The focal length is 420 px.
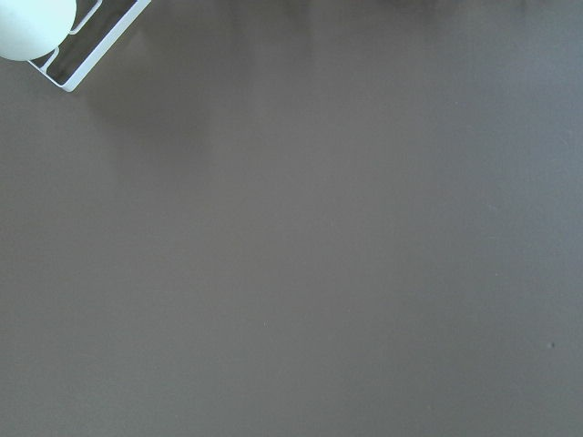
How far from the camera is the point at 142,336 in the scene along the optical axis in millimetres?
386

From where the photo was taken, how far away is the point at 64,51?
38.9cm

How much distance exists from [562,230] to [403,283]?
0.157 meters

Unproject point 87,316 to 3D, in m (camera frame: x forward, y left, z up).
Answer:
(0.386, 0.186, -0.088)

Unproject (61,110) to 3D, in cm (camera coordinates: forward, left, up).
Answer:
(39.1, 21.3, 10.2)

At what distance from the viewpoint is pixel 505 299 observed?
0.390 meters

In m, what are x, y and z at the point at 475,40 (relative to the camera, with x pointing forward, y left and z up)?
(0.397, -0.173, 0.169)

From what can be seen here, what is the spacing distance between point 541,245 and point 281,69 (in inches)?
11.47

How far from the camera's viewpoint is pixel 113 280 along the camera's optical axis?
15.24 inches

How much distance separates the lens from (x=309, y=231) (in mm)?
390

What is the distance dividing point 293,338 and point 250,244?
0.095 meters

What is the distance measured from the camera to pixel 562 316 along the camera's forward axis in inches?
15.33

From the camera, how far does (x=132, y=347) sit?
385 mm

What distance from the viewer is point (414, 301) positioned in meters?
0.389

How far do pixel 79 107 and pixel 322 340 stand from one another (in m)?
0.310

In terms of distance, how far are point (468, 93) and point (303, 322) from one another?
0.263 meters

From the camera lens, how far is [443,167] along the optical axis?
1.289 ft

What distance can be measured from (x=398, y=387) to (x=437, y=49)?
0.316 metres
